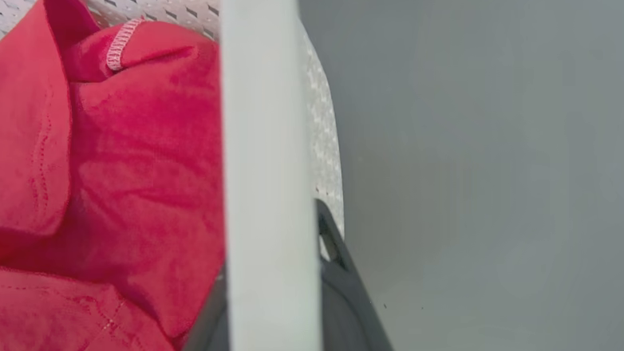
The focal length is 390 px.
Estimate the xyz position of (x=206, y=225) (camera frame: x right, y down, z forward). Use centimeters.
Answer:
(-4.5, 2.2, 16.5)

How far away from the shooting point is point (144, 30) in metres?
0.153

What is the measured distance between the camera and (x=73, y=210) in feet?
0.516

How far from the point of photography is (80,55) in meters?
0.153

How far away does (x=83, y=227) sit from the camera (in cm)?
15.9

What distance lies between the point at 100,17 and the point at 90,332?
5.28 inches

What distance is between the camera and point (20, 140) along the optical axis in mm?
151

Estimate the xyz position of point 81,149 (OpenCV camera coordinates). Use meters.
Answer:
(-0.097, -0.010, 0.156)

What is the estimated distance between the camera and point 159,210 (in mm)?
161

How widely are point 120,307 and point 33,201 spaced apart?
0.185 feet

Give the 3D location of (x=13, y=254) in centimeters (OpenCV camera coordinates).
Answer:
(-12.0, 3.2, 14.8)

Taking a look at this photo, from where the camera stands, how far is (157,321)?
0.163 meters

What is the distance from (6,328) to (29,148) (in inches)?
2.85

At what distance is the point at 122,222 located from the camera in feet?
0.526

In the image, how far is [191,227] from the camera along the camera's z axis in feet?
0.539

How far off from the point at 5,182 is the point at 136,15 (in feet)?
0.291

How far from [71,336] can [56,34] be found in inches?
4.93

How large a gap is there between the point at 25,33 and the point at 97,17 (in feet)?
0.098
